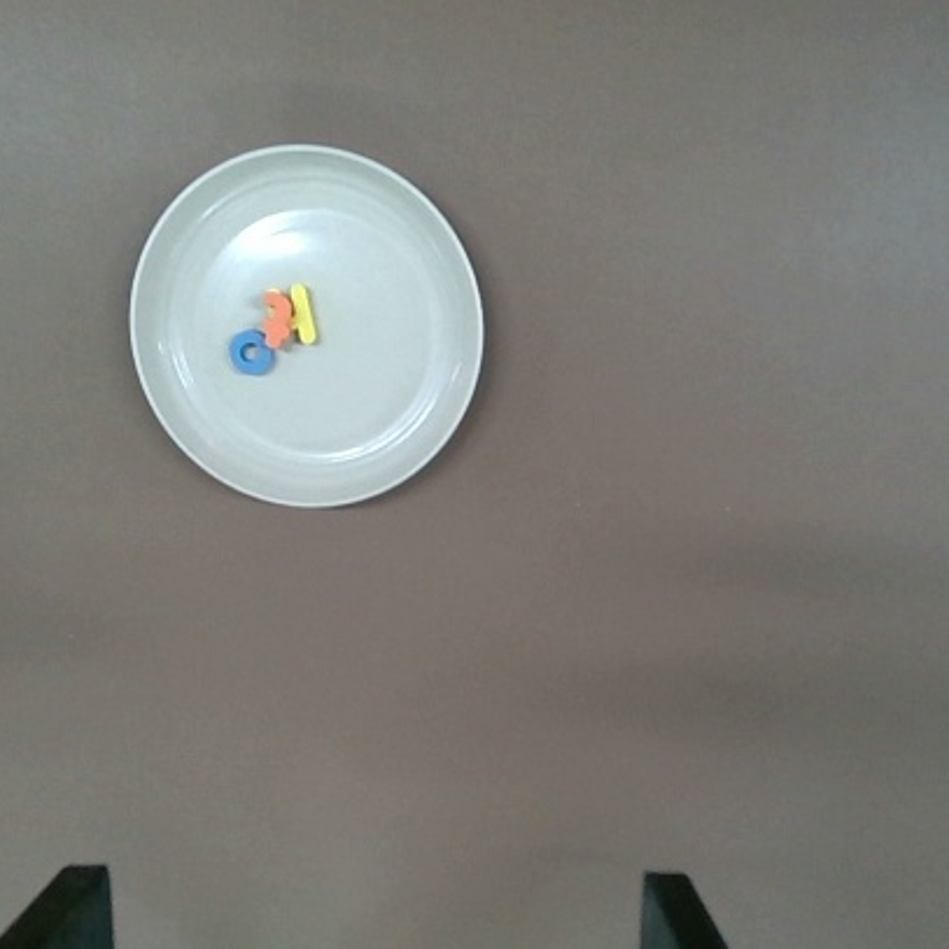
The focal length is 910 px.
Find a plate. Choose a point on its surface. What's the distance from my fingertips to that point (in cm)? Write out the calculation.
Where the fingertips would meet: pixel (384, 891), depth ≈ 16.4 cm
Plate: pixel (353, 409), depth ≈ 53.9 cm
Forward = object depth − fingertip depth = 53.9 − 16.4 = 37.5 cm
Right of the fingertips ≈ -4.3 cm
Down from the fingertips ≈ -15.2 cm
Total distance = √(forward² + right² + down²) = √(37.5² + (-4.3)² + (-15.2)²) = 40.7 cm
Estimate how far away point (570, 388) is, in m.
0.540
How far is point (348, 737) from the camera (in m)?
0.610
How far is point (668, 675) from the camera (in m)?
0.595
